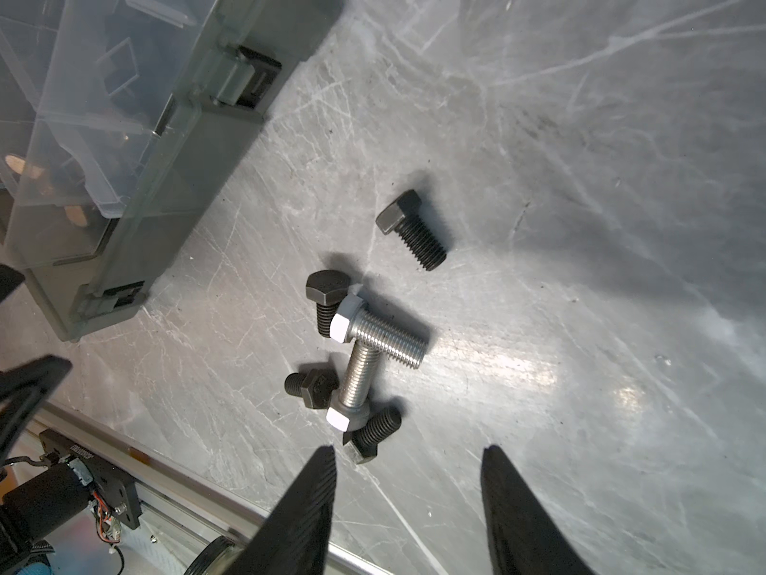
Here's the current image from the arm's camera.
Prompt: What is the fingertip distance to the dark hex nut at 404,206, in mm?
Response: 92 millimeters

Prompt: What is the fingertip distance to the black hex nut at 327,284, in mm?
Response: 100 millimeters

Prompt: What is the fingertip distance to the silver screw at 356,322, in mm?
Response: 83 millimeters

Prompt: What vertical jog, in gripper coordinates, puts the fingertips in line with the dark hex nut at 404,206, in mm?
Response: 51 millimeters up

